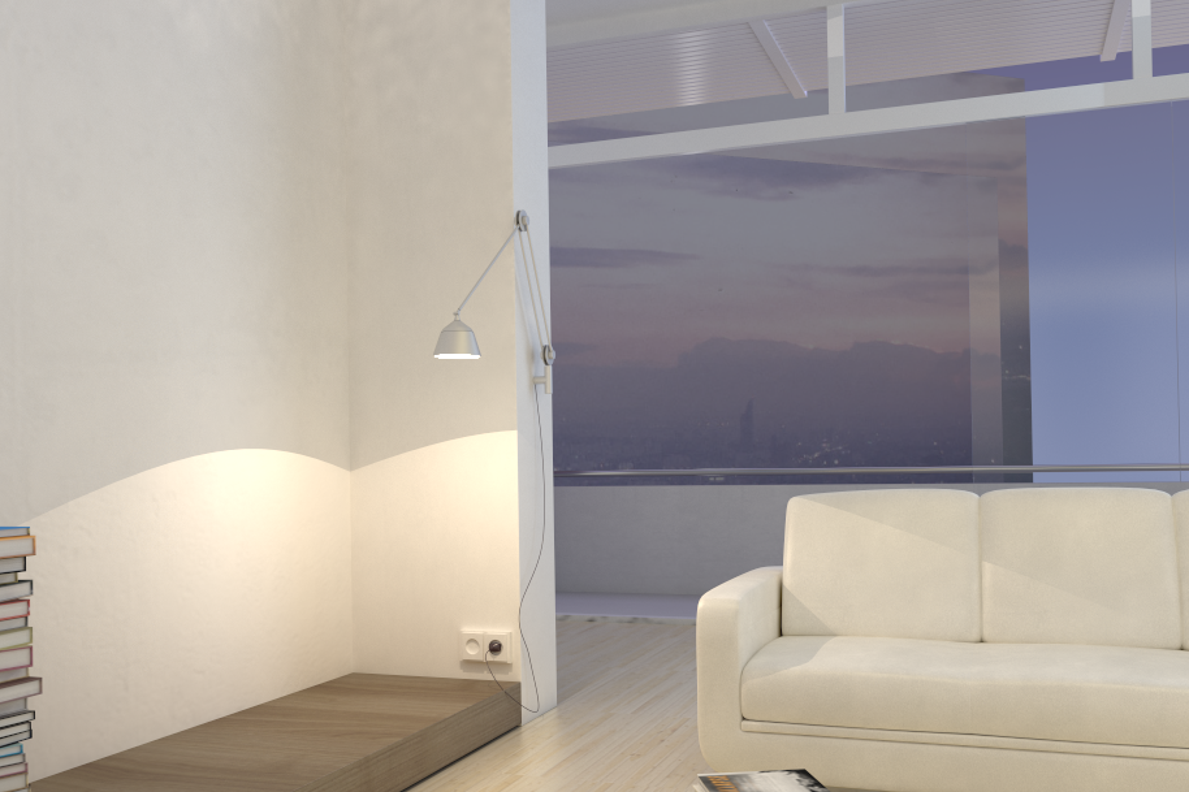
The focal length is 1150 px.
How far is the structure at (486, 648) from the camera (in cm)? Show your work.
Opposite edges: (460, 644), (511, 647)
Real size ~ 19.0 cm
Size in the image = sqrt((511 - 460)**2 + (647 - 644)**2) = 51 px
Depth = focal length * real size / size in the image = 1150 * 19.0 / 51 = 428.4 cm
